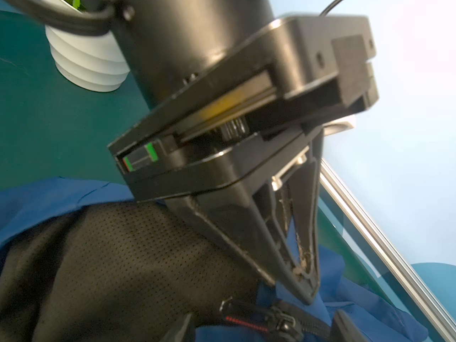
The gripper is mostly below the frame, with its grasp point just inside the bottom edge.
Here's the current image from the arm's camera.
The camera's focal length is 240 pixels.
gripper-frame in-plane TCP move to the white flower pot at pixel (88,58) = left: 22 centimeters; up: 9 centimeters
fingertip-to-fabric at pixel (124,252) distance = 10 centimeters
